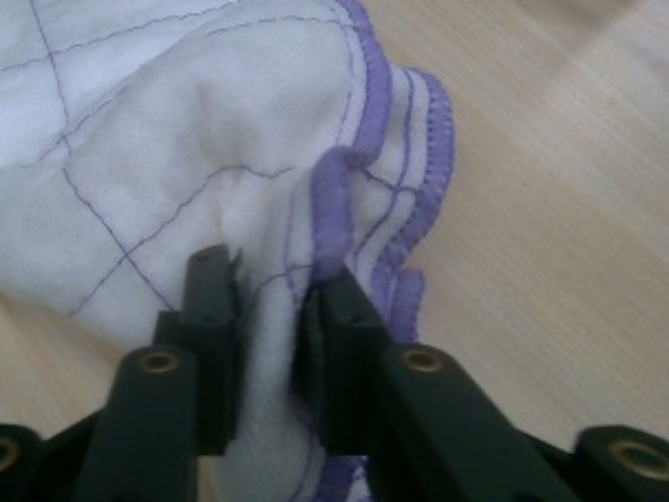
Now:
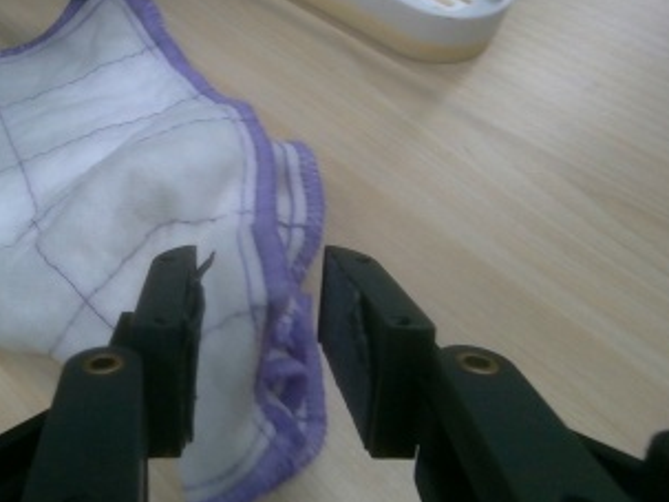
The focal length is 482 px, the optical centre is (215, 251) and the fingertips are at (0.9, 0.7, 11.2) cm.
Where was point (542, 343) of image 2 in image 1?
out of view
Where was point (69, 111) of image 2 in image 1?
out of view
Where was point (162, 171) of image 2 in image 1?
[240, 88]
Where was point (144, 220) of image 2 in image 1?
[208, 157]
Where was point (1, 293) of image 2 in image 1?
[13, 228]
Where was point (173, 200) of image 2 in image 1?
[249, 136]
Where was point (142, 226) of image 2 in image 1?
[205, 165]
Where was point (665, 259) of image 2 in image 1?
out of view
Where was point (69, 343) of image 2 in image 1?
[99, 308]
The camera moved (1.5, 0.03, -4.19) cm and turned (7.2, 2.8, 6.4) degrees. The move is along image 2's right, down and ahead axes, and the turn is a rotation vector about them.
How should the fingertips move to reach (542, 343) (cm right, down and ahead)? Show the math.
In image 1: out of view, so can't triangulate
Depth ≈ 16.8 cm
Right of the camera = (x - centre x) * depth / focal length = (542 - 215) * 16.8 / 482 = 11.4 cm
Down from the camera = (y - centre y) * depth / focal length = (343 - 251) * 16.8 / 482 = 3.2 cm
Offset = (right, down, depth) - fingertips = (11.4, 3.2, 16.8) - (0.9, 0.7, 11.2) = (10.5, 2.5, 5.6) cm
If I closed now, would that point be between the fingertips? no
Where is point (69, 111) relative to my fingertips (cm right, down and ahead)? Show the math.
In image 1: out of view, so can't triangulate
Depth ≈ 22.6 cm
Right of the camera = (x - centre x) * depth / focal length = (69 - 215) * 22.6 / 482 = -6.8 cm
Down from the camera = (y - centre y) * depth / focal length = (111 - 251) * 22.6 / 482 = -6.6 cm
Offset = (right, down, depth) - fingertips = (-6.8, -6.6, 22.6) - (0.9, 0.7, 11.2) = (-7.7, -7.3, 11.4) cm
If I closed now, would that point be between the fingertips? no
